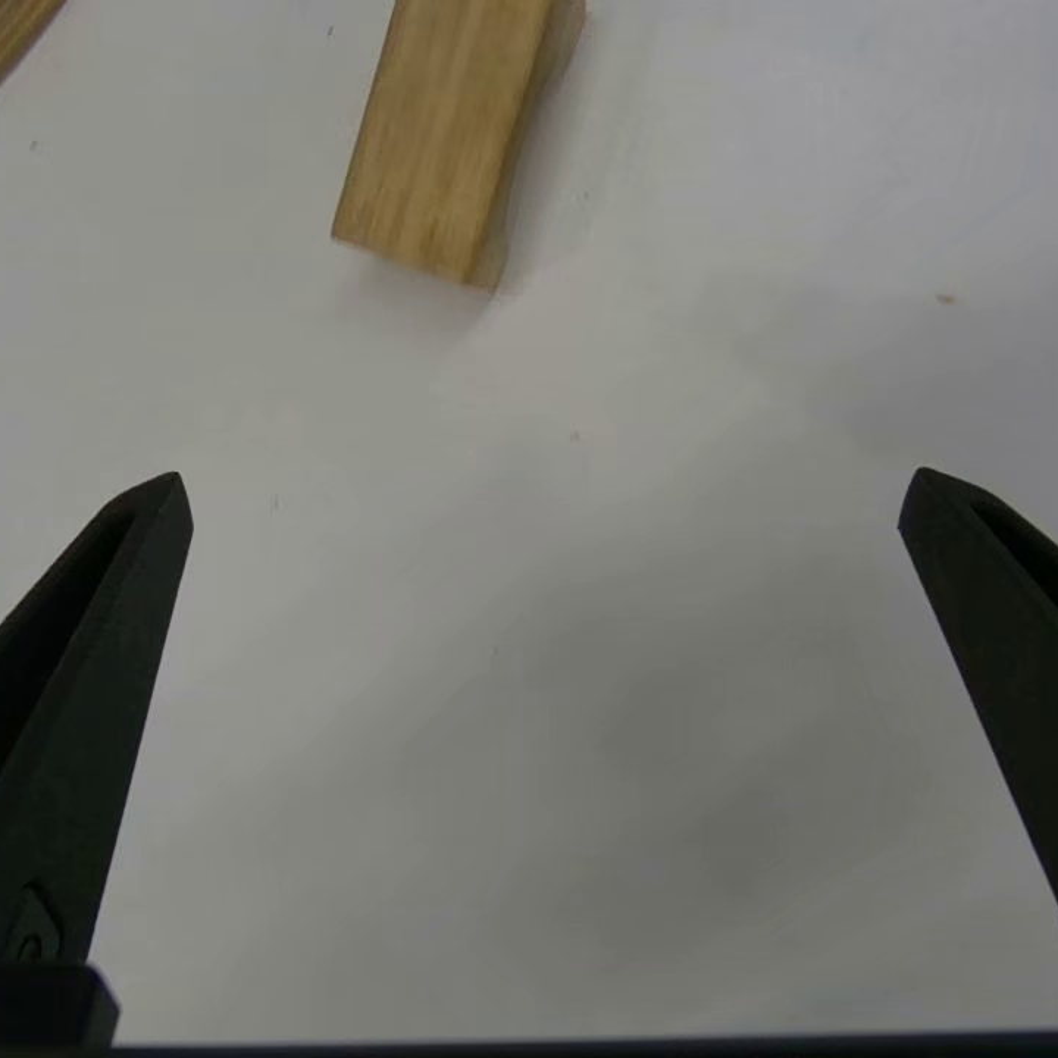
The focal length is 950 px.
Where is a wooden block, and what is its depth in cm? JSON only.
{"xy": [472, 56], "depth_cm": 16.9}
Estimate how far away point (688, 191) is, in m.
0.19
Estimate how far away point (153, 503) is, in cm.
11.0
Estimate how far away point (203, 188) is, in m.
0.22
